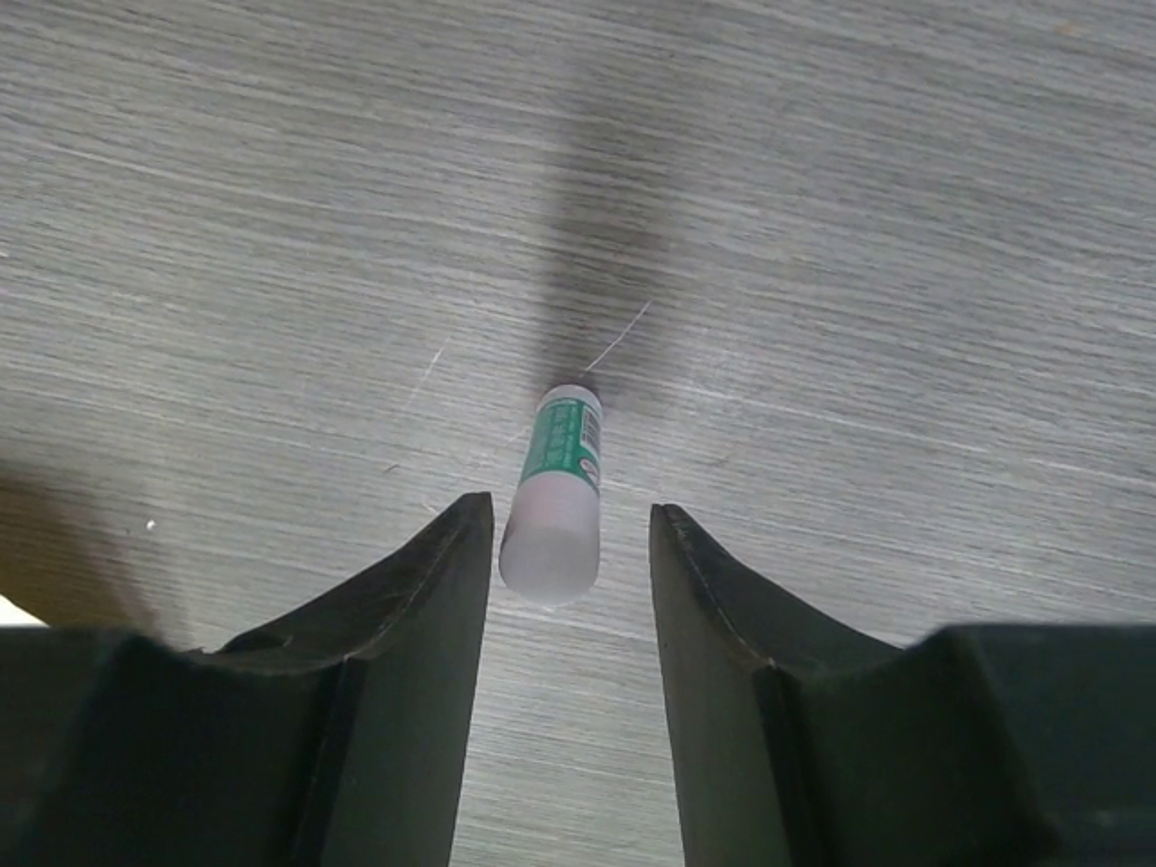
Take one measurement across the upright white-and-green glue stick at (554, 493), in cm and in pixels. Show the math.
Actual size ≈ 1.8 cm
Edges: (516, 490), (601, 498)
Apparent size = √((601 − 516)² + (498 − 490)²) = 85 px
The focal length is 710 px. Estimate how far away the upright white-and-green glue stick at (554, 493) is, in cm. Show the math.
Distance from the camera = focal length × actual size ÷ apparent size = 710 × 1.8 ÷ 85 = 15.0 cm
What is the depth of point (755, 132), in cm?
18.3
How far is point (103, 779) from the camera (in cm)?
3.5
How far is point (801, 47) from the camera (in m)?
0.175
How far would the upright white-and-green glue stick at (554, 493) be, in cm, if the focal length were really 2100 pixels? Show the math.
Distance from the camera = focal length × actual size ÷ apparent size = 2100 × 1.8 ÷ 85 = 44.5 cm
